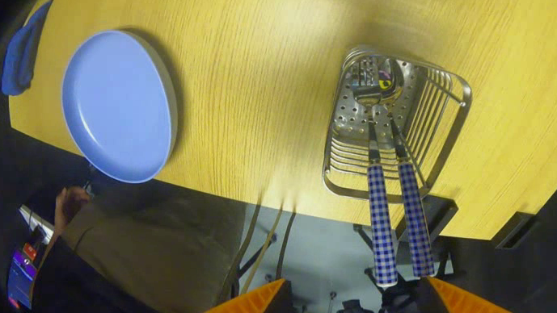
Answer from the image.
How far is it from the table located at (288, 2) over to pixel (542, 145)?
0.351 m.

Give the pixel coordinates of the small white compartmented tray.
Small white compartmented tray not found.

